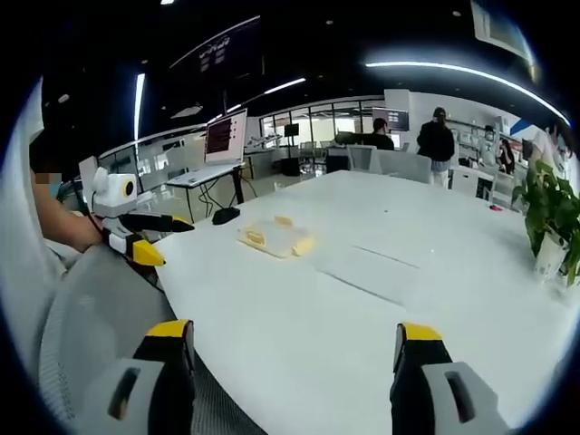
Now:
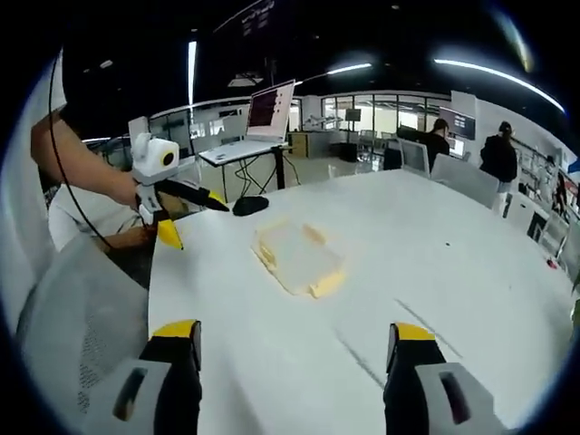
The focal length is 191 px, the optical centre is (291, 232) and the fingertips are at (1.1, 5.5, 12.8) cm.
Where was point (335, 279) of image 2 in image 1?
[308, 241]
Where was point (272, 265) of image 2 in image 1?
[261, 244]
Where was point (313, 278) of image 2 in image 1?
[293, 243]
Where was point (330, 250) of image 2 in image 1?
[299, 228]
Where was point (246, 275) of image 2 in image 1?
[242, 256]
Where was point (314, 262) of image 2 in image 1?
[290, 236]
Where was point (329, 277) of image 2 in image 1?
[304, 240]
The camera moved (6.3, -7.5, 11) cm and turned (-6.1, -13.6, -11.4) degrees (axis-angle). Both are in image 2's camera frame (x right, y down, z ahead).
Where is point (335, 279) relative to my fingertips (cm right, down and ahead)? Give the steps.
In image 1: (308, 241)
Lens distortion: small
With the camera's turn undone = (308, 241) rotated by (6.1, 13.6, 11.4) degrees = (355, 229)
Parallax in y = 229 − 279 = -50 px
Pixels from centre = 229 − 232 = -3 px
Depth = (focal length × move down − pixels from centre × move ahead) / parallax = (191 × (-7.5) − (-3) × 11) / (-50) = (-1432.5 − (-33)) / (-50) = -1399.5 / (-50) = 28.0 cm
Right of the camera ≈ 6.7 cm
Down from the camera ≈ 7.1 cm
Offset = (right, down, depth) − fingertips = (6.7, 7.1, 28.0) − (1.1, 5.5, 12.8) = (5.6, 1.6, 15.2) cm
Between the fingers? no
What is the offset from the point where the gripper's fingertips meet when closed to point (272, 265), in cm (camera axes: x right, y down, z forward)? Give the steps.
In image 1: (261, 244)
Lens distortion: small
With the camera's turn undone = (261, 244) rotated by (6.1, 13.6, 11.4) degrees = (307, 222)
Parallax in y = 222 − 265 = -43 px
Pixels from centre = 222 − 232 = -10 px
Depth = (focal length × move down − pixels from centre × move ahead) / parallax = (191 × (-7.5) − (-10) × 11) / (-43) = (-1432.5 − (-110)) / (-43) = -1322.5 / (-43) = 30.8 cm
Right of the camera = (x − centre x) × depth / focal length = (272 − 291) × 30.8 / 191 = -3.1 cm
Down from the camera = (y − centre y) × depth / focal length = (265 − 232) × 30.8 / 191 = 5.3 cm
Offset = (right, down, depth) − fingertips = (-3.1, 5.3, 30.8) − (1.1, 5.5, 12.8) = (-4.2, -0.2, 18.0) cm
Between the fingers? no
